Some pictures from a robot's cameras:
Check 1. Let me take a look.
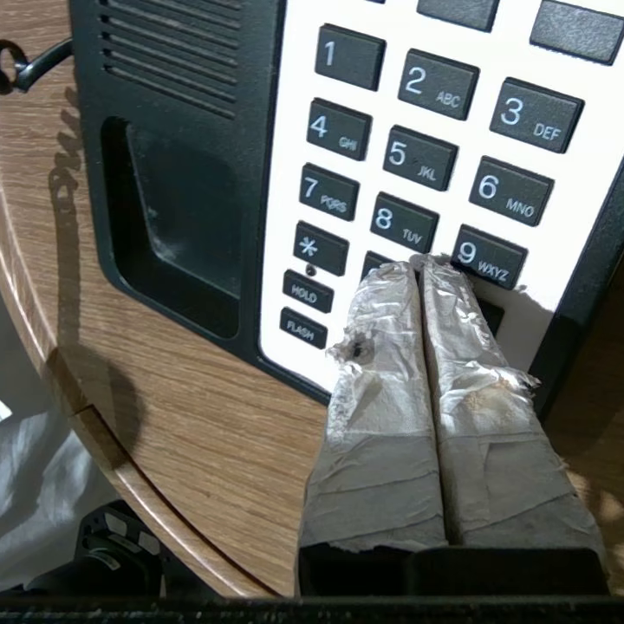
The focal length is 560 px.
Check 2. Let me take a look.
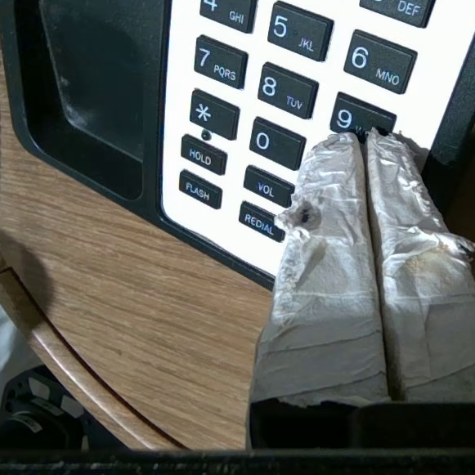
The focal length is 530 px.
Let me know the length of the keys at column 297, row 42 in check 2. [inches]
0.6
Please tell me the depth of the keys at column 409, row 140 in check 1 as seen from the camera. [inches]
4.4
